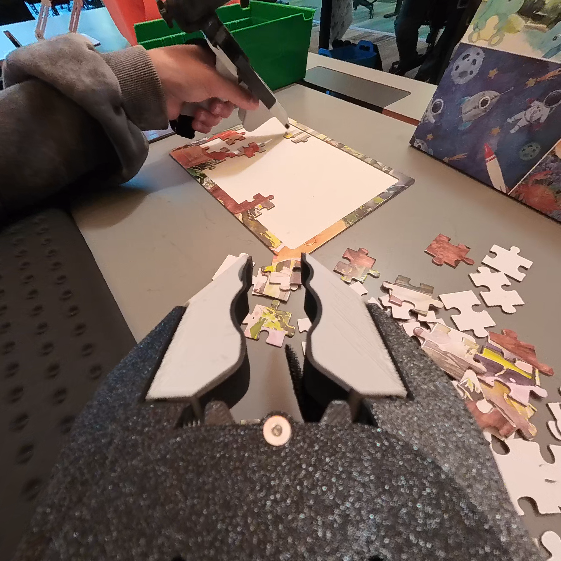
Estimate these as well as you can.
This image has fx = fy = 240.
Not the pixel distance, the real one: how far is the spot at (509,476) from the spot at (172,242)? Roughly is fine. I get 0.33 m.
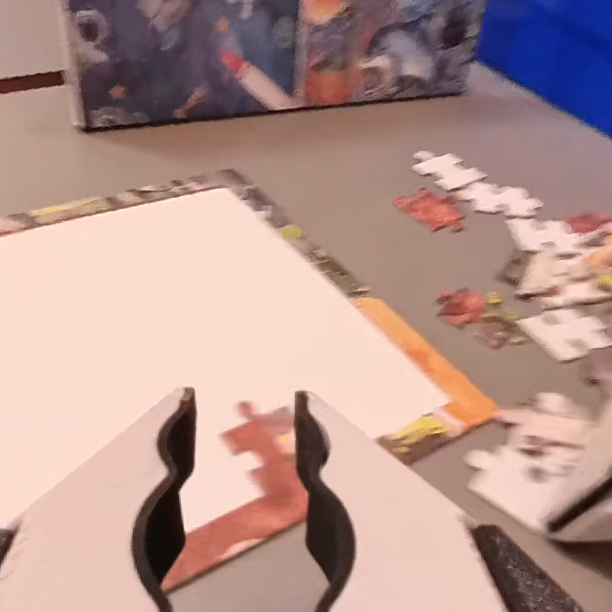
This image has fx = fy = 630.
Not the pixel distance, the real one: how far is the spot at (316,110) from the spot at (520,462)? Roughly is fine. I get 0.31 m.
